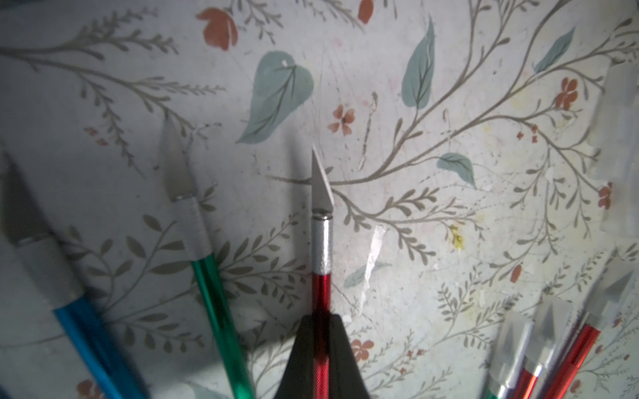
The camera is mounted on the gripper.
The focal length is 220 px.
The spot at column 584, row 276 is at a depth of 14.9 cm.
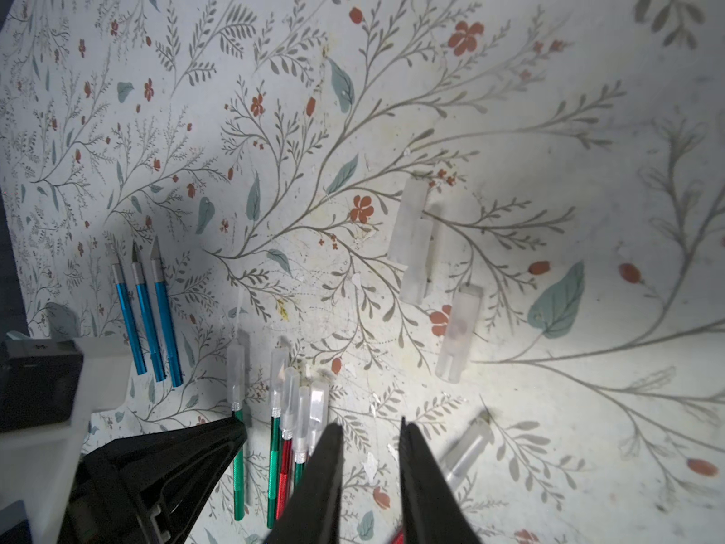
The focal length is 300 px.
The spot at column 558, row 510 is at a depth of 13.8 cm.
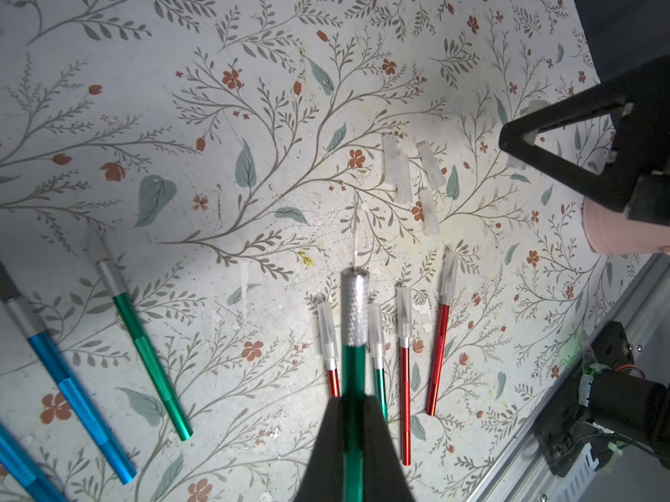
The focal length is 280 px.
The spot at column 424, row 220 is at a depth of 25.7 cm.
